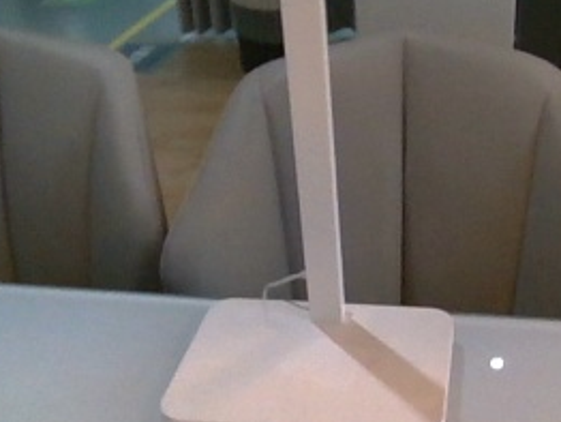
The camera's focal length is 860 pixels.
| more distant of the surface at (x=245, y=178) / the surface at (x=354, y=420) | The surface at (x=245, y=178). |
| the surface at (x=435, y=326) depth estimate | 0.739 m. |
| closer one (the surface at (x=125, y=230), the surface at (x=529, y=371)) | The surface at (x=529, y=371). |
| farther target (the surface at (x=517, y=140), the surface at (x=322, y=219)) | The surface at (x=517, y=140). |
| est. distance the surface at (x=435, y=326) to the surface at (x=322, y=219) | 0.149 m. |
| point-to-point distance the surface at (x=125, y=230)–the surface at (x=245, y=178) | 0.157 m. |
